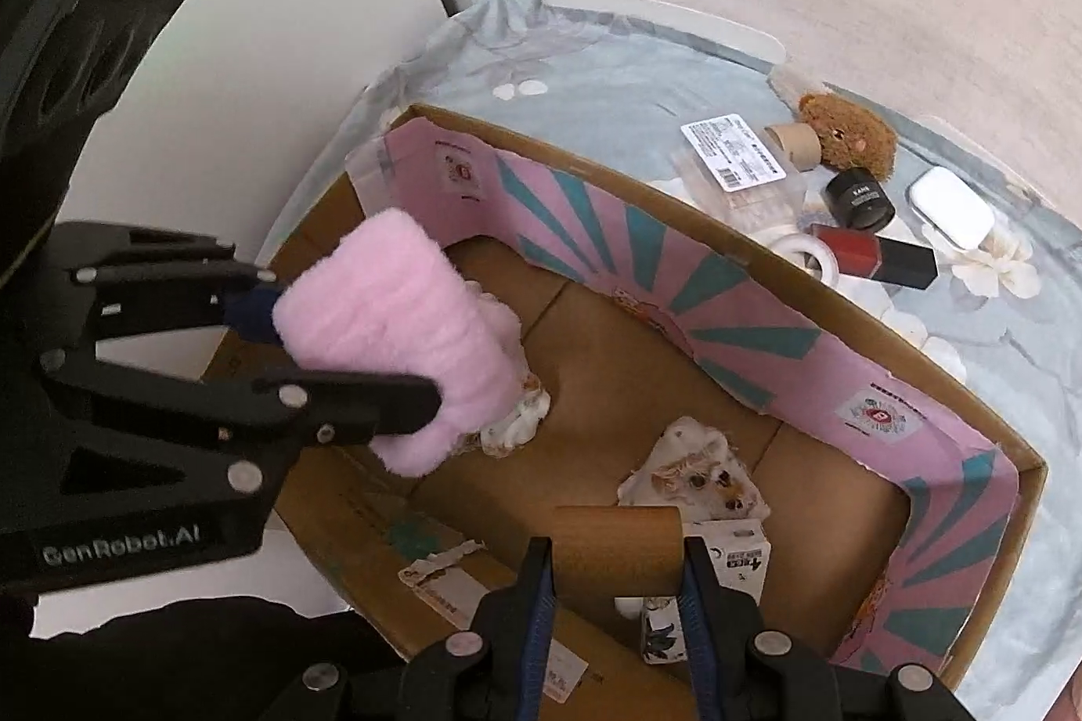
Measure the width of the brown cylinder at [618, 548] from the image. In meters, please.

I'd estimate 0.031 m.

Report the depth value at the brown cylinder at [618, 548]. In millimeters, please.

Somewhere near 111 mm.

